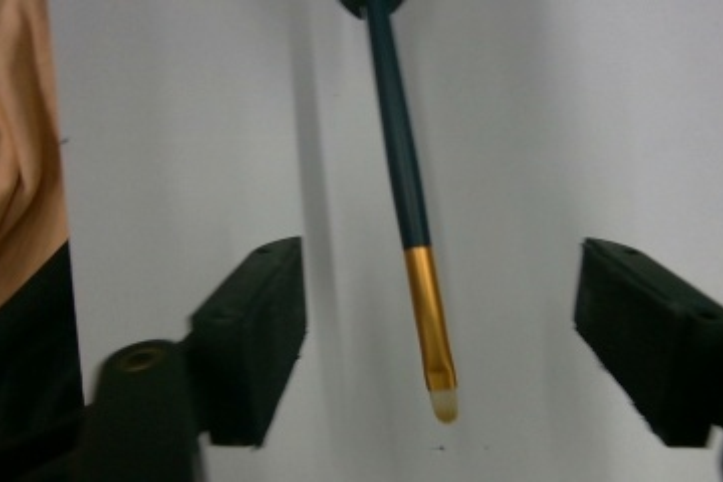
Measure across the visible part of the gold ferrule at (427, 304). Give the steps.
Physical size ≈ 3.5 cm
Opposite edges: (418, 247), (442, 387)
Size in the image = √((442 - 418)² + (387 - 247)²) = 142 px
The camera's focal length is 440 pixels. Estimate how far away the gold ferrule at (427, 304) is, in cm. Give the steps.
Distance = focal length × physical size / size in the image = 440 × 3.5 / 142 = 10.8 cm
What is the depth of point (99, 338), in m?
0.14
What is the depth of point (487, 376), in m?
0.17
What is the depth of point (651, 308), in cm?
7.3
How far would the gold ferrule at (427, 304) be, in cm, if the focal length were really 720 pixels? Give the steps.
Distance = focal length × physical size / size in the image = 720 × 3.5 / 142 = 17.7 cm
